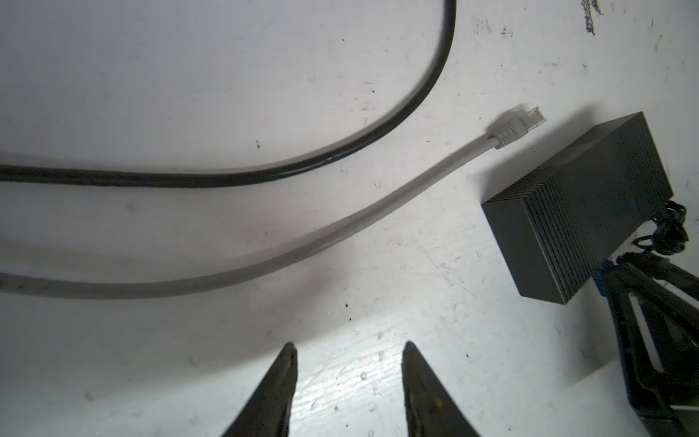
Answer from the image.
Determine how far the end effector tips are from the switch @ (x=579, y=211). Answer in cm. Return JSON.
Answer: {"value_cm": 16.5}
